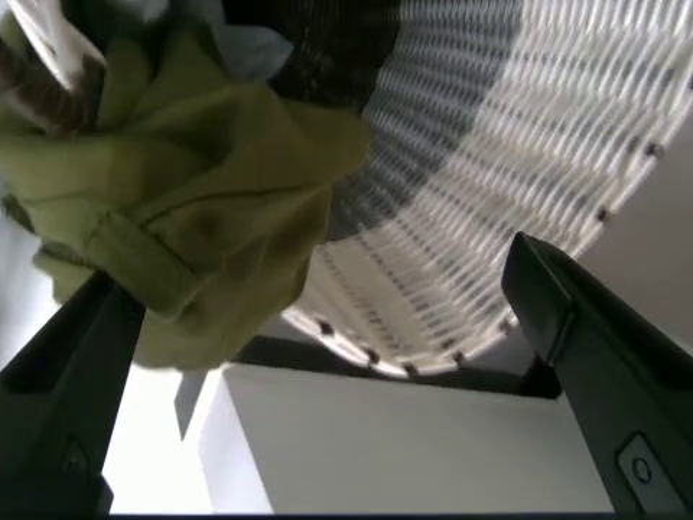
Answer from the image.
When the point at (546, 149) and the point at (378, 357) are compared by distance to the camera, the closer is the point at (378, 357).
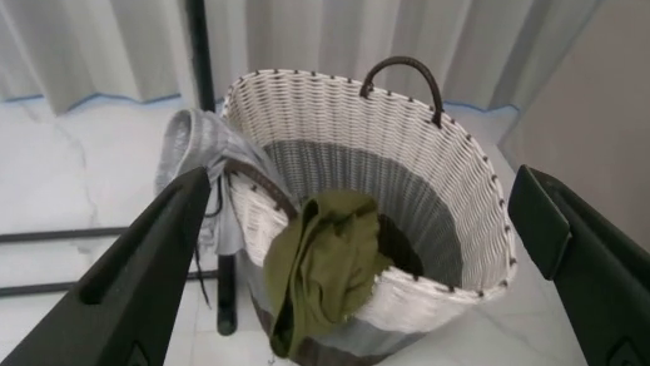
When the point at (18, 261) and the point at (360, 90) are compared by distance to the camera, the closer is the point at (360, 90).
